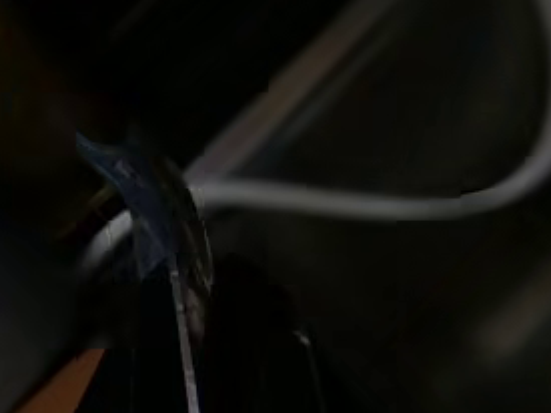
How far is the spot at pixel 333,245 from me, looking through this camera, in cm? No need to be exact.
41 centimetres
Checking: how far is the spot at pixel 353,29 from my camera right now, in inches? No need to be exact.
18 inches
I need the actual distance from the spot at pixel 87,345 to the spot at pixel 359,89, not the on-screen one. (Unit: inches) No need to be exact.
8 inches
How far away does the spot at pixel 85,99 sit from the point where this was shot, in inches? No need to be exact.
18 inches
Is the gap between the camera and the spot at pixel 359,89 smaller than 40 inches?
Yes
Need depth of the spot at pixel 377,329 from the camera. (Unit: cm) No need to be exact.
42 centimetres
